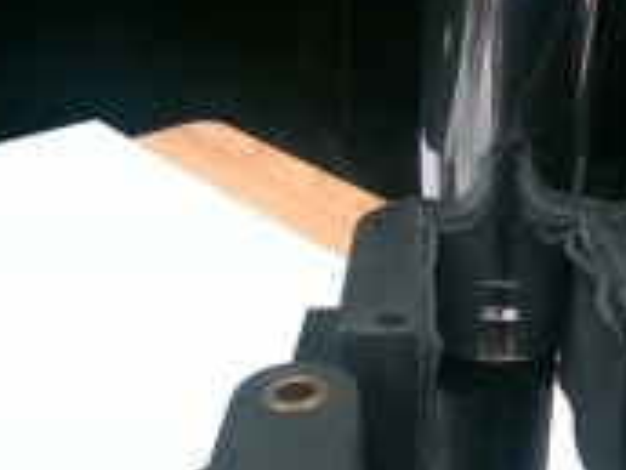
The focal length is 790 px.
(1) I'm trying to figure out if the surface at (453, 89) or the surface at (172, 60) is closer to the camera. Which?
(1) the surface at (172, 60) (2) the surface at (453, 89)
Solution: (2) the surface at (453, 89)
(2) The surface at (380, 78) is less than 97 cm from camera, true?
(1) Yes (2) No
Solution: (2) No
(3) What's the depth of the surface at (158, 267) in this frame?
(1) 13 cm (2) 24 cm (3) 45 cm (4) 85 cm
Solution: (3) 45 cm
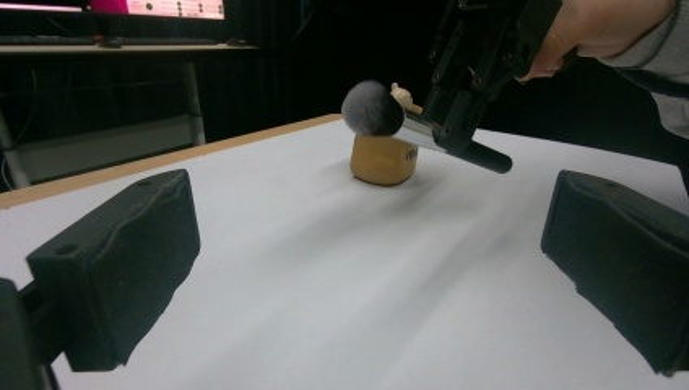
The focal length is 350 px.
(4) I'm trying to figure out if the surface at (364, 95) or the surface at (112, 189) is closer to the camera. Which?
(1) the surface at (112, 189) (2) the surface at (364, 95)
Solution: (2) the surface at (364, 95)
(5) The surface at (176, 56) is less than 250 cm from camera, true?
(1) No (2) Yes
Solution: (2) Yes
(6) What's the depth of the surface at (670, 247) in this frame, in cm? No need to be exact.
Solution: 6 cm.
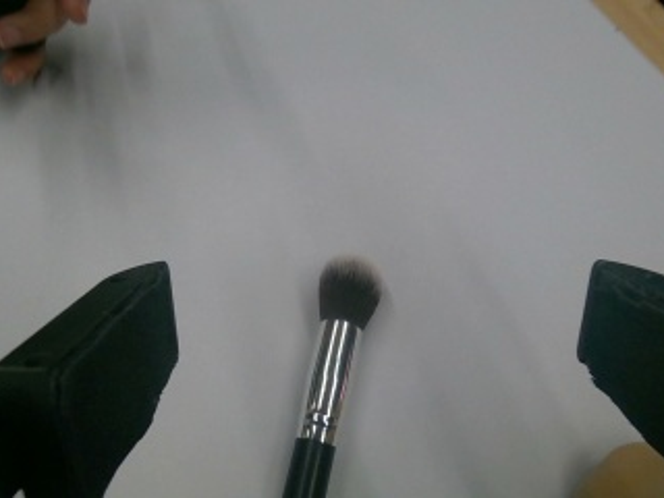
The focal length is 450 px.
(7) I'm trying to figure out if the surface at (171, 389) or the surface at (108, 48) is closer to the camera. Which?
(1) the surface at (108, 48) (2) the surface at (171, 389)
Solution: (2) the surface at (171, 389)
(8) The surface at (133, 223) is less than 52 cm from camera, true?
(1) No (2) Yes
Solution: (2) Yes
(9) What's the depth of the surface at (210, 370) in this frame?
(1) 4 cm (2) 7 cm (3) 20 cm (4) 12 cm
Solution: (3) 20 cm
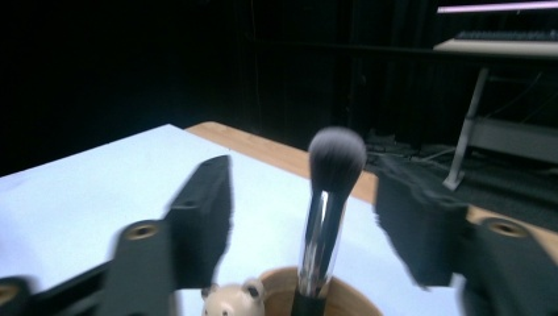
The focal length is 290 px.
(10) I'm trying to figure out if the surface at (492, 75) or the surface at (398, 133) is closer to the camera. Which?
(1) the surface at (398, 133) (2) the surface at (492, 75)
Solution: (2) the surface at (492, 75)
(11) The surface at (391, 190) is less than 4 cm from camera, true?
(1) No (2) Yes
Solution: (1) No
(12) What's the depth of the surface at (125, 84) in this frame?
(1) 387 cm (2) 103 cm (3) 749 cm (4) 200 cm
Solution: (2) 103 cm
